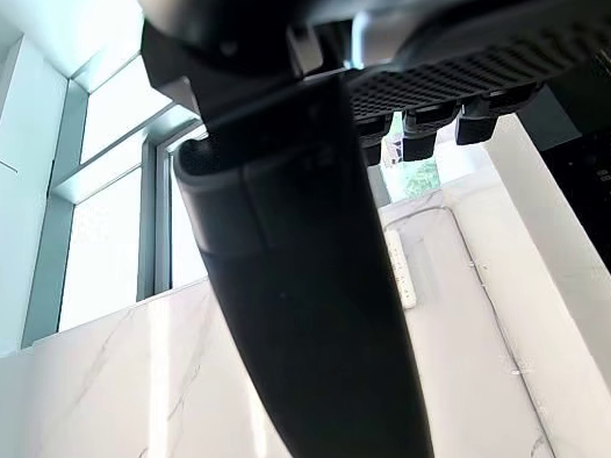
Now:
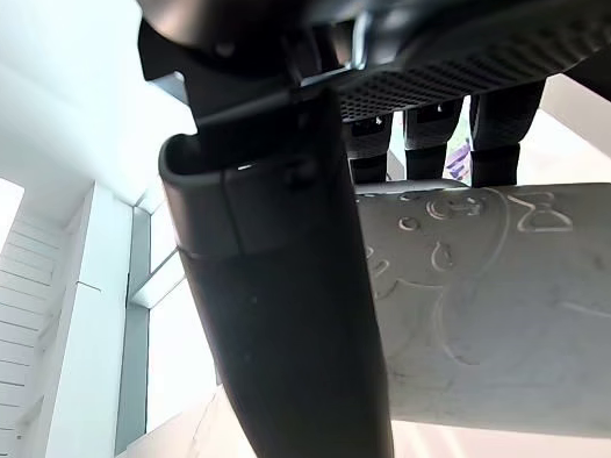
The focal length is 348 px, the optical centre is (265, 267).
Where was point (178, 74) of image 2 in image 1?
on the gripper
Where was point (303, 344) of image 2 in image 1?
on the gripper
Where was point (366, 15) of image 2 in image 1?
on the gripper
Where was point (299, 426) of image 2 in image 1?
on the gripper
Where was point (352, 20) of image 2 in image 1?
on the gripper
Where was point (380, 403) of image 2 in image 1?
on the gripper
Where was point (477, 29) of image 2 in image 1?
on the gripper
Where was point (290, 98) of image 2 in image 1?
on the gripper
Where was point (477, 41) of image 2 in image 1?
on the gripper
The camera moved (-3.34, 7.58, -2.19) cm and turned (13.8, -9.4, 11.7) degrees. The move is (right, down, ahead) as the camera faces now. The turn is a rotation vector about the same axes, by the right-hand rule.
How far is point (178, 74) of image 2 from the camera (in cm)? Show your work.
Same point in image 1: it moves with the camera, so can't triangulate
Depth by eye ~ 4.8 cm
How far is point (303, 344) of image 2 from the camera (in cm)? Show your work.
Same point in image 1: it moves with the camera, so can't triangulate
Depth by eye ~ 5.5 cm
